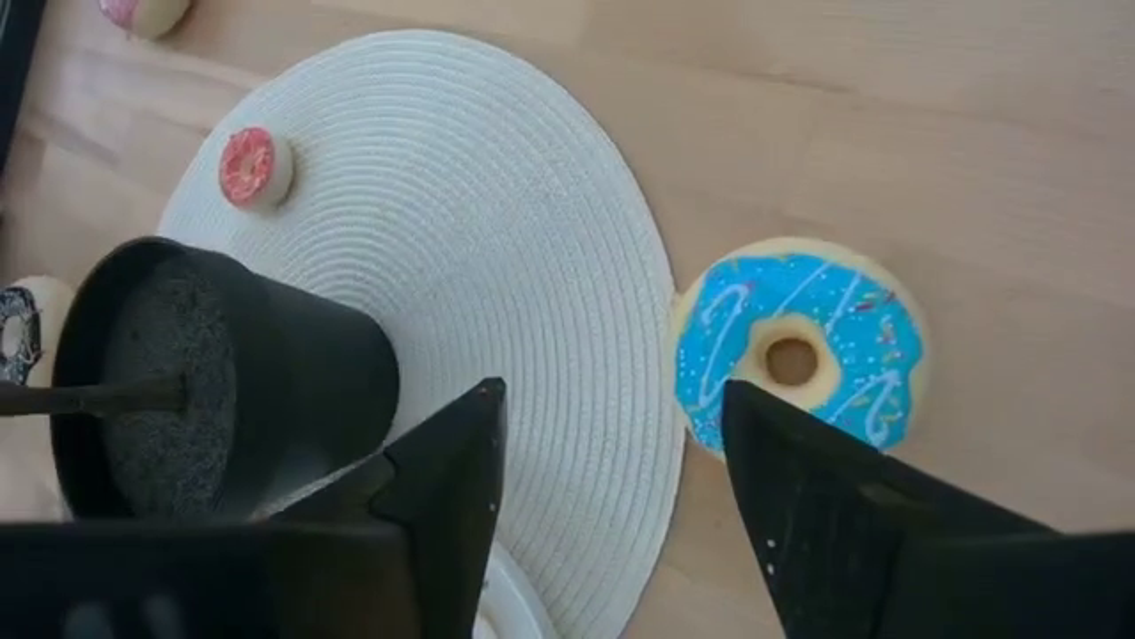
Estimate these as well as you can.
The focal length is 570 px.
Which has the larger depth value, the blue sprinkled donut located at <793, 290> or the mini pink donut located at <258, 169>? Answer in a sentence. Of the pair the blue sprinkled donut located at <793, 290> and the mini pink donut located at <258, 169>, the one farther out is the mini pink donut.
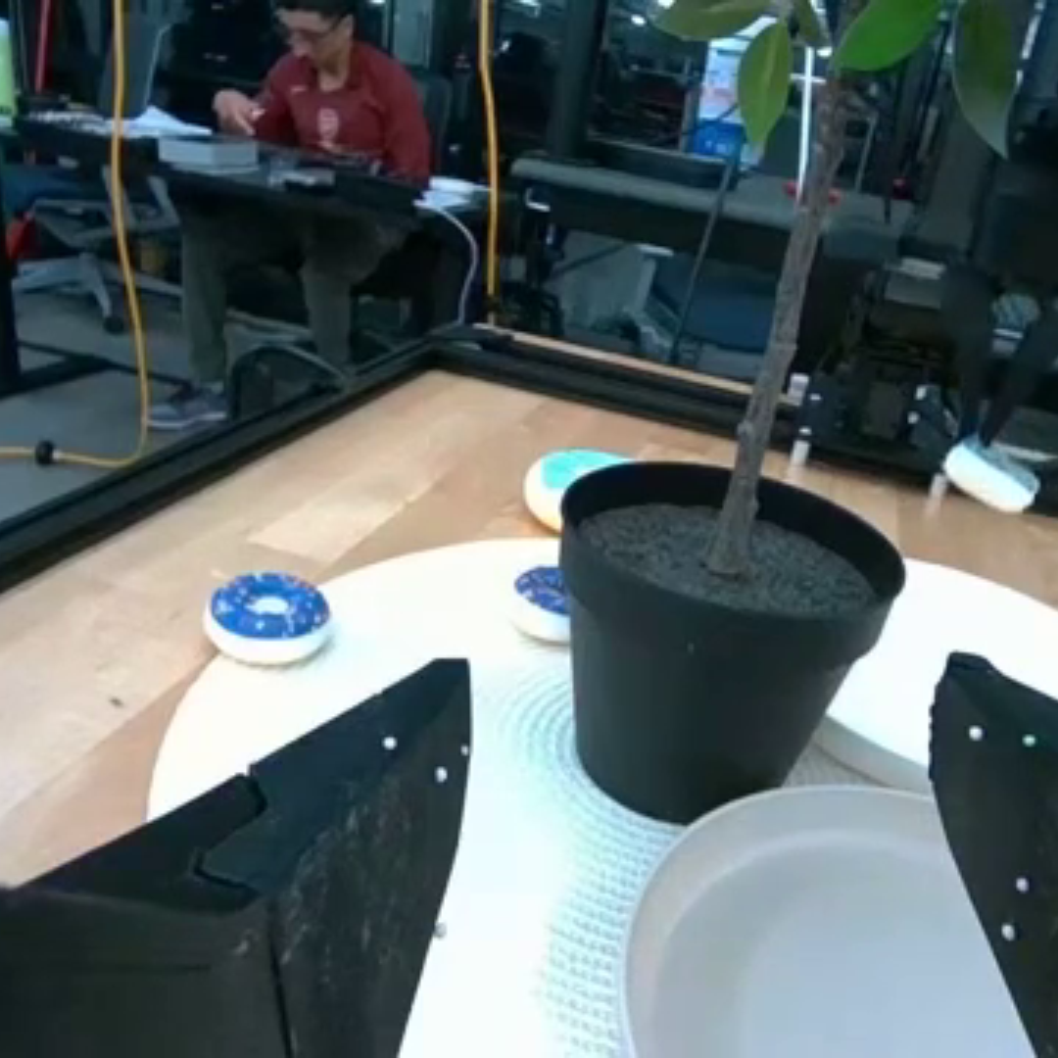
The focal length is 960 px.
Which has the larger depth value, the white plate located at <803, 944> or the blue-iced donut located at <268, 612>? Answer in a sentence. Of the pair the white plate located at <803, 944> and the blue-iced donut located at <268, 612>, the one farther out is the blue-iced donut.
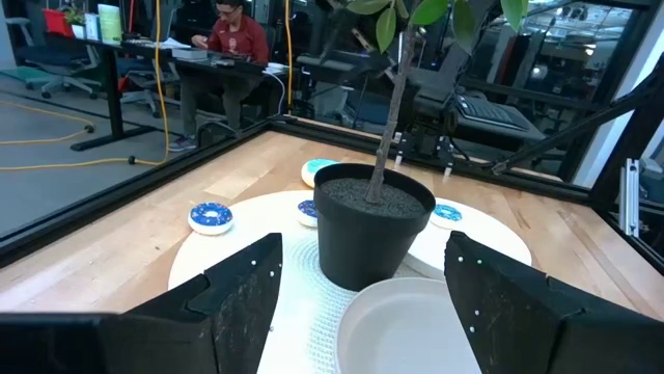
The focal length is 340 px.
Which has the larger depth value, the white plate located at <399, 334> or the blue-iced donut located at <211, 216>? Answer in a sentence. Of the pair the white plate located at <399, 334> and the blue-iced donut located at <211, 216>, the one farther out is the blue-iced donut.
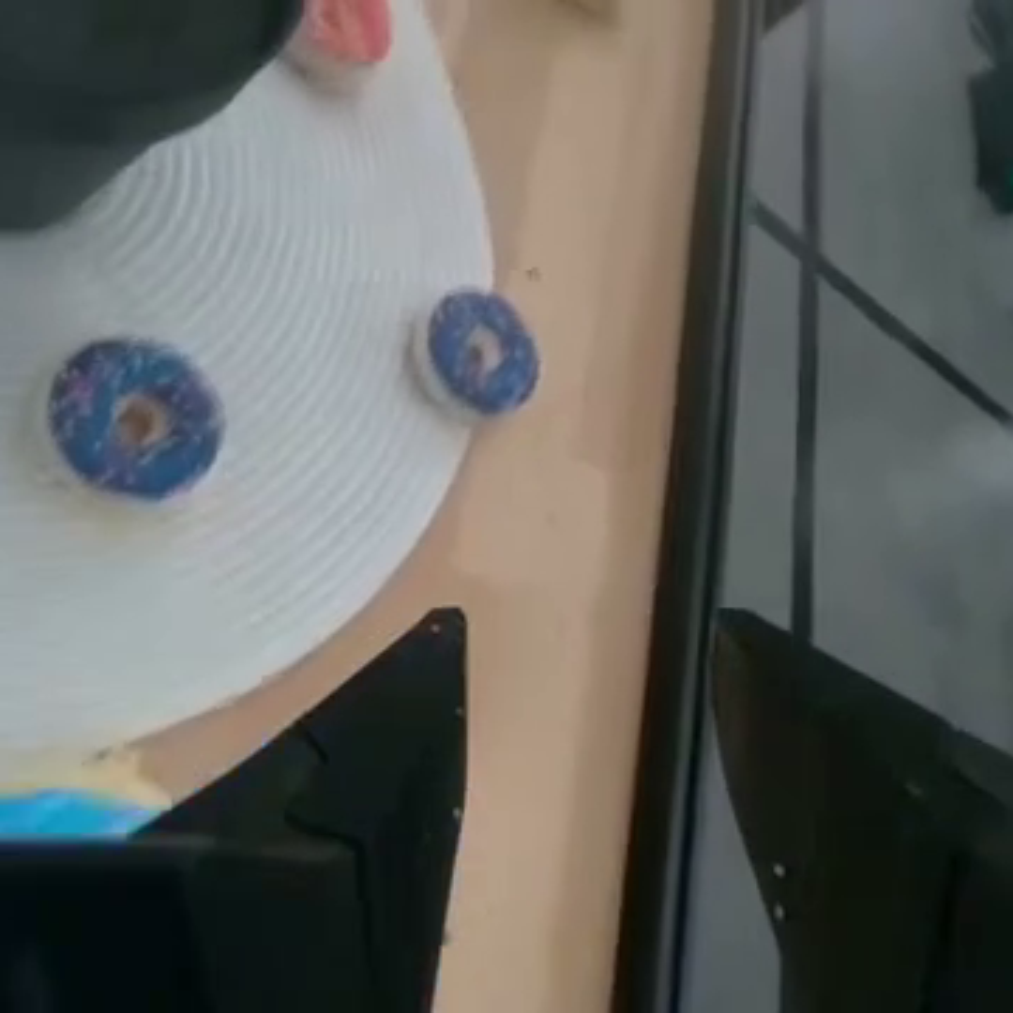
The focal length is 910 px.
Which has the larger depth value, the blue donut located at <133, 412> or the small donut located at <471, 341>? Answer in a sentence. Of the pair the blue donut located at <133, 412> and the small donut located at <471, 341>, the one farther out is the small donut.
